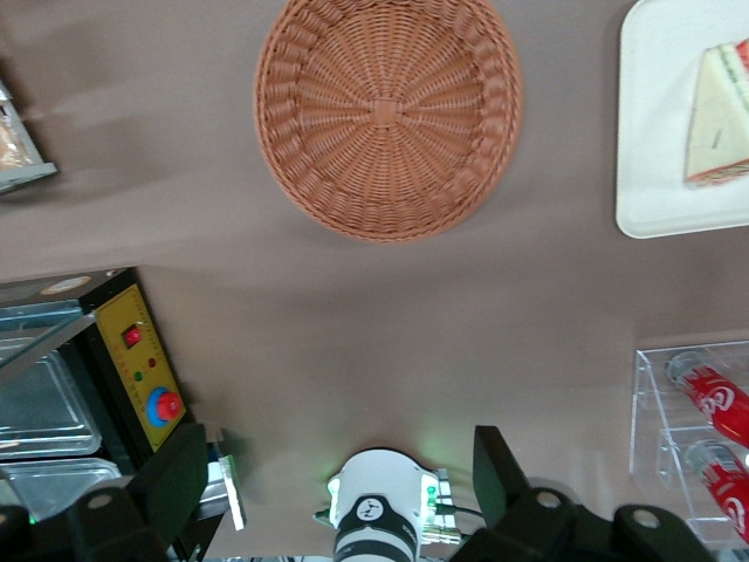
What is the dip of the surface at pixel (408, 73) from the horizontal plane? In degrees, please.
1 deg.
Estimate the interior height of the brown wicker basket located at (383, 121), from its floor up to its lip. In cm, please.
4 cm.
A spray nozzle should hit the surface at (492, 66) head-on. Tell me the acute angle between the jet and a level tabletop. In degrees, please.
31 deg.
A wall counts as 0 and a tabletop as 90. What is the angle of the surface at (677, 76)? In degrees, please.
90 deg.
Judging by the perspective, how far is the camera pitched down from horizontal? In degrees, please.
66 deg.
